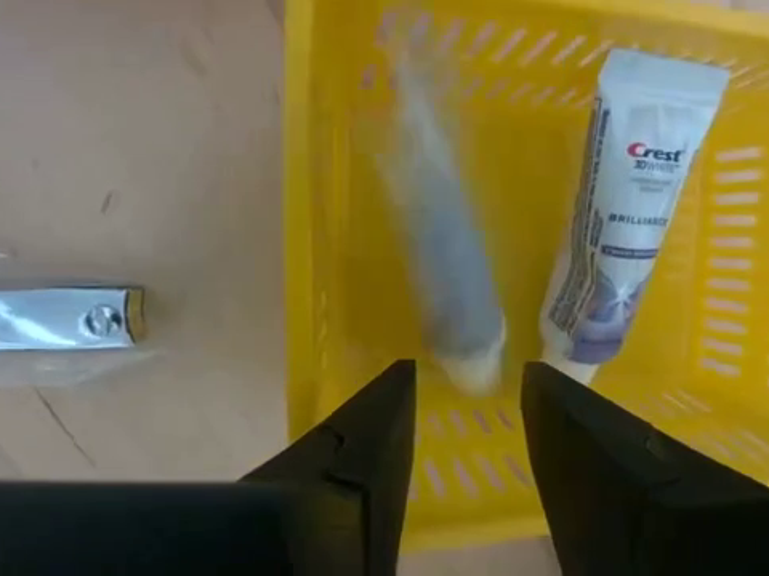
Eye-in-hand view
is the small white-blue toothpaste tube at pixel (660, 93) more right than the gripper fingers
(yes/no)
Yes
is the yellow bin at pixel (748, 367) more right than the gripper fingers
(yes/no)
Yes
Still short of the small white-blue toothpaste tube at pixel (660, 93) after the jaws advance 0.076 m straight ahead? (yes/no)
No
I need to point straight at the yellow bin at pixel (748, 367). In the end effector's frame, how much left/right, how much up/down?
Right 90 mm, down 24 mm
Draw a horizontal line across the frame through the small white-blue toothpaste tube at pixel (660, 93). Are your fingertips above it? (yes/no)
No
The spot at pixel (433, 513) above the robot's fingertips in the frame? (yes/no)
No
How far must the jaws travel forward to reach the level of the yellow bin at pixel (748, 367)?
48 mm
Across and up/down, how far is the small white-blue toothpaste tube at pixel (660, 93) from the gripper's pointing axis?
Right 43 mm, up 56 mm
